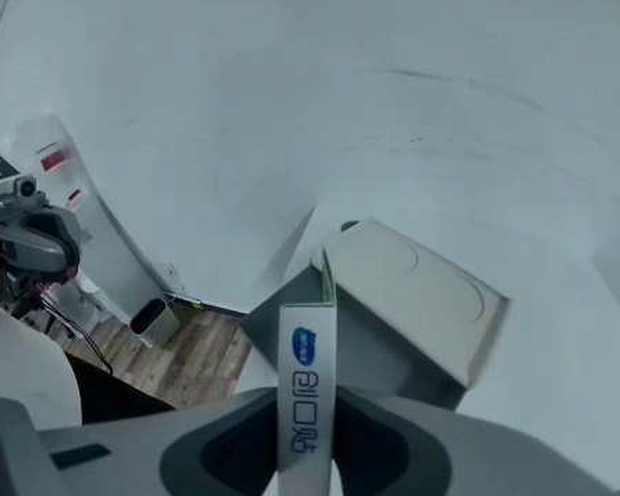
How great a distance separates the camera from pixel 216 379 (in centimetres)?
85.1

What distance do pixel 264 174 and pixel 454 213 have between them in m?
0.47

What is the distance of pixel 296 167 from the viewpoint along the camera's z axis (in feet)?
1.62

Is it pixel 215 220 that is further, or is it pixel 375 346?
pixel 215 220

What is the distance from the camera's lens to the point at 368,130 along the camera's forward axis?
0.40 metres

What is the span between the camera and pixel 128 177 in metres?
0.63

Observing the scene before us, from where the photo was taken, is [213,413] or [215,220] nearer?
[213,413]

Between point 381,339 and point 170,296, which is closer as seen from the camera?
point 381,339

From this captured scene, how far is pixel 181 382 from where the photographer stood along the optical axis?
828 millimetres

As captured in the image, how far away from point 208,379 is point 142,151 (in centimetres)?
100.6

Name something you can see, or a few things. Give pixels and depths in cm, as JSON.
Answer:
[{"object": "open box", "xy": [413, 298], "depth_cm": 20.9}]

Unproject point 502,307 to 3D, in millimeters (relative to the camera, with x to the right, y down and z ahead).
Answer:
(225, 60, 188)

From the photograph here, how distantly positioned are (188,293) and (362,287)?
3.803 ft

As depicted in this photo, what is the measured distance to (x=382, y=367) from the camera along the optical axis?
8.36 inches

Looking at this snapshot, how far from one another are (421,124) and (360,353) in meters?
0.42

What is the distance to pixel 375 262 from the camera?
25.5cm

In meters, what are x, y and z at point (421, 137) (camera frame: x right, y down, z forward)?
(0.217, -0.226, 0.378)

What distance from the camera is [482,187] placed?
1.269ft
